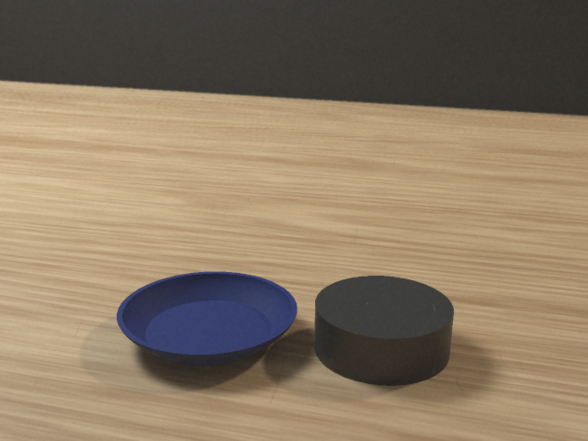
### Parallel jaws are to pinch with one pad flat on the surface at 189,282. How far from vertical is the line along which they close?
About 53°

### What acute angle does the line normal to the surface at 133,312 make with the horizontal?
About 42°

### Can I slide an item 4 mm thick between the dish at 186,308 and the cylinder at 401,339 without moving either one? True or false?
True

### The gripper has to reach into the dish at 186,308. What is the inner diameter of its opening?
About 77 mm

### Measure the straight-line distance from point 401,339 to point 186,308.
About 115 mm

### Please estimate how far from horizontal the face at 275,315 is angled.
About 41°

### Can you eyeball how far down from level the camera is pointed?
About 20°

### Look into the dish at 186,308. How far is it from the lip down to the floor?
About 10 mm

